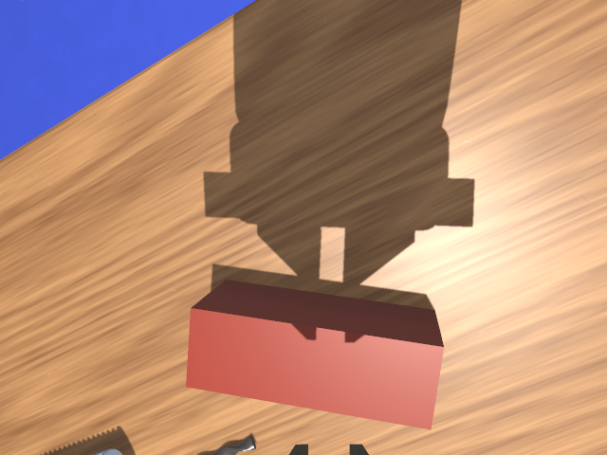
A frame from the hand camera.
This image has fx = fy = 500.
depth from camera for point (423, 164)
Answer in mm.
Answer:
220
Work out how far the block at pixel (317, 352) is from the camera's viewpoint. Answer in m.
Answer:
0.197
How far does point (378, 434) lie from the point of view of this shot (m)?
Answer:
0.245
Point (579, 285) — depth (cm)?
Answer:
21.7
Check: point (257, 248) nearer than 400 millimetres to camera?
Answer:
yes
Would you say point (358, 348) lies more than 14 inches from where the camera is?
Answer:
no
